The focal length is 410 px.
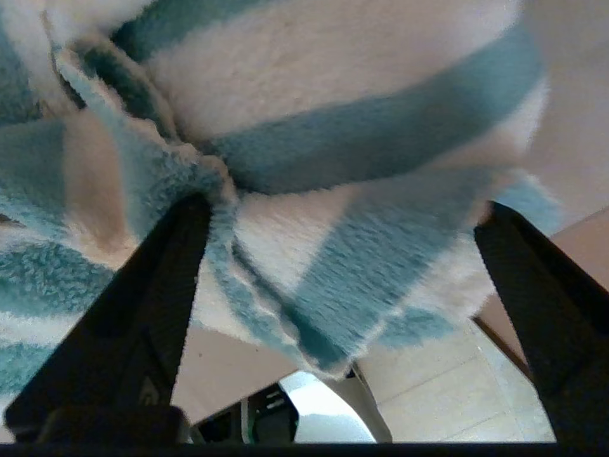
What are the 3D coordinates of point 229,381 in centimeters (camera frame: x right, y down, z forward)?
(-3.8, 7.9, 21.0)

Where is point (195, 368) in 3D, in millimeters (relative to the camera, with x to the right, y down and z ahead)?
(-55, 71, 207)

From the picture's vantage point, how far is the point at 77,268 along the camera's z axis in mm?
133

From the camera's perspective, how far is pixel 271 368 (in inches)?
8.21

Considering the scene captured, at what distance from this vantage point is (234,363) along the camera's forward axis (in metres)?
0.206

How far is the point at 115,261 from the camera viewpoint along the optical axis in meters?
0.124

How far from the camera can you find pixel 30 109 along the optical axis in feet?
0.422

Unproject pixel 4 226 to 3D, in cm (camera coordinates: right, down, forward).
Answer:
(-8.8, -0.1, 12.0)

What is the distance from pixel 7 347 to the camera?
0.487 feet

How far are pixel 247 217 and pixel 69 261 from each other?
59 mm

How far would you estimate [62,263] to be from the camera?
130 mm

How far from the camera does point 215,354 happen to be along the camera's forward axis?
0.670ft

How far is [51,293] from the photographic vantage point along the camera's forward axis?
0.134m
